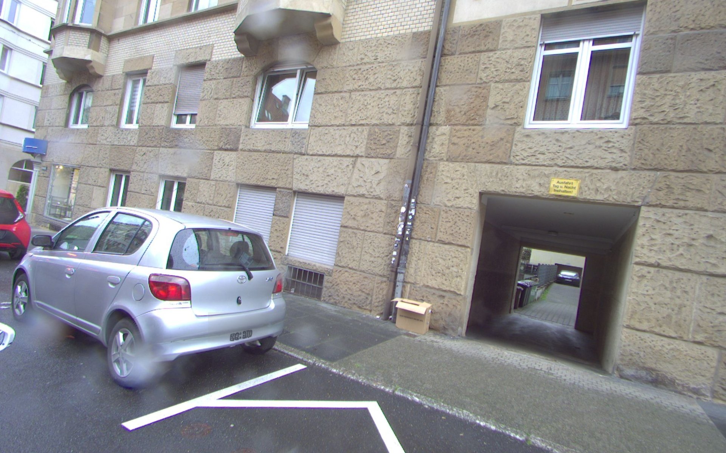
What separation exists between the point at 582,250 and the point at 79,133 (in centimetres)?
1889

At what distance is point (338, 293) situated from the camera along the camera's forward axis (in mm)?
7430

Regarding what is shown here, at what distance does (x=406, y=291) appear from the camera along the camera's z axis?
671 cm

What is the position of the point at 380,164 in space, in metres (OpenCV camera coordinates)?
(0.31, -1.34, 7.16)

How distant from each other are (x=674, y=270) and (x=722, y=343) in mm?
956

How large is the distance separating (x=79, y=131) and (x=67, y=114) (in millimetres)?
1610

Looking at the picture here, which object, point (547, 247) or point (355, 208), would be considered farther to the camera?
point (547, 247)

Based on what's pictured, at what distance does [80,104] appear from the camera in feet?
49.3

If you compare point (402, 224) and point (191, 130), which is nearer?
point (402, 224)

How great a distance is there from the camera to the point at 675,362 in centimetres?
476

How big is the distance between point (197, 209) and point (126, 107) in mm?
5777

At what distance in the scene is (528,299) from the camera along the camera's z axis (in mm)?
17201

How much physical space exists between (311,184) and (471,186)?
134 inches

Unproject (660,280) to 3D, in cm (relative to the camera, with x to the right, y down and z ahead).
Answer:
(389, 56, 490)

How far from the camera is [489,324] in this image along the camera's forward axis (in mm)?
10469

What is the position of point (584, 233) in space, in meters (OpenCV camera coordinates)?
(5.63, -0.07, 9.58)

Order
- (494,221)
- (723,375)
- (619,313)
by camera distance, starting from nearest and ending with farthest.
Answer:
(723,375) → (619,313) → (494,221)

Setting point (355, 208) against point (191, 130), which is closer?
point (355, 208)

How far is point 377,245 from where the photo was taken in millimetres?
7065

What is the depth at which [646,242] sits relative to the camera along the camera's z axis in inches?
197

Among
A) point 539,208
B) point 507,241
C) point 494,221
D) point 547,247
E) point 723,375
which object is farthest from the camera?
point 547,247

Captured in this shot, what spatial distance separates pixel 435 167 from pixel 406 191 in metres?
0.66

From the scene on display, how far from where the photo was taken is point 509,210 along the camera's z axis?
7744 millimetres
